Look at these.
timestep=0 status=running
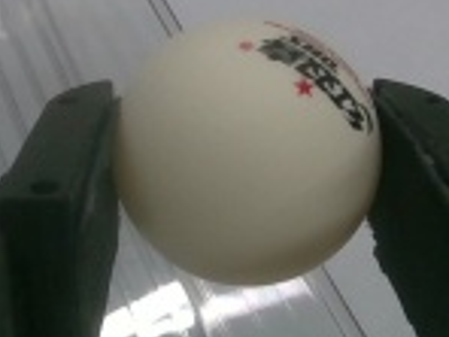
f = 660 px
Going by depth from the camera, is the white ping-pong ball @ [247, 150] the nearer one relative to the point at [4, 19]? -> yes
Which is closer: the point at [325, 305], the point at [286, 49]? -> the point at [286, 49]
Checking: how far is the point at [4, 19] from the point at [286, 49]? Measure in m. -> 0.19 m
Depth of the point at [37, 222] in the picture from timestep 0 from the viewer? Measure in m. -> 0.07 m
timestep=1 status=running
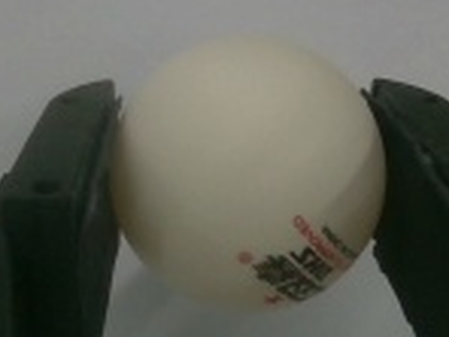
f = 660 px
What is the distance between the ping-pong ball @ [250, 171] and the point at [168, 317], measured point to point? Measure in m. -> 0.07 m
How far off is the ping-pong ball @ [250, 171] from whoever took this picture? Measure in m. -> 0.07 m
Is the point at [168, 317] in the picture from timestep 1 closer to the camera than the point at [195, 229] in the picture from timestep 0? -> no
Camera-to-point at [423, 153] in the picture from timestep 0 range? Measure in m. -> 0.08 m
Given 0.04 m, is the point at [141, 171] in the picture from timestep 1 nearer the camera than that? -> no
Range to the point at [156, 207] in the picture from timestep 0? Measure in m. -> 0.08 m
